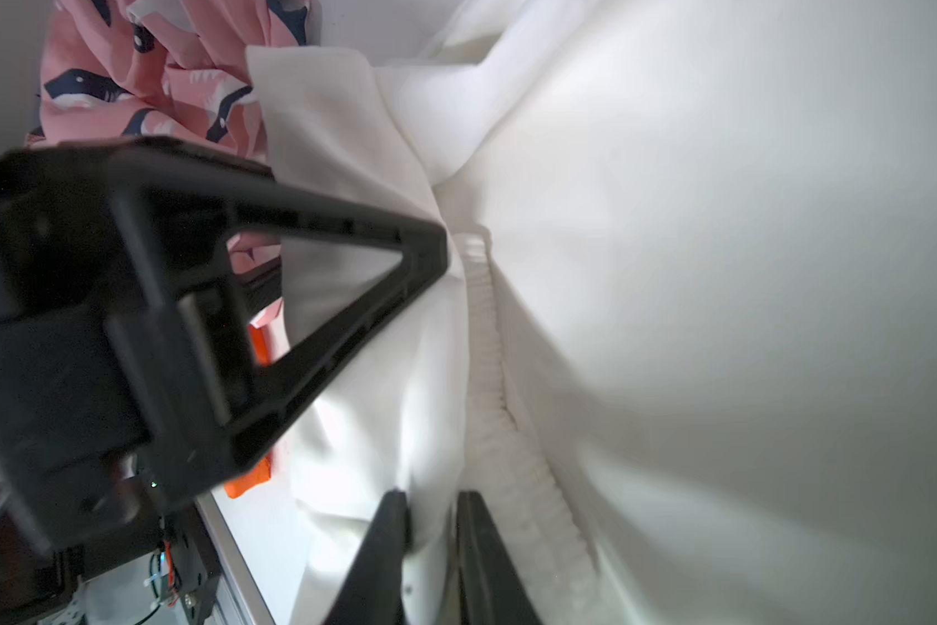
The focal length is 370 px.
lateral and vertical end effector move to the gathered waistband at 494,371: 0.021 m right / 0.012 m up.
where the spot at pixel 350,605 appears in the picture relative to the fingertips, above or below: Below.
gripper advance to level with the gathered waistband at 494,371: 0.038 m.
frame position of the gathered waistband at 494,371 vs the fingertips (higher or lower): Higher.
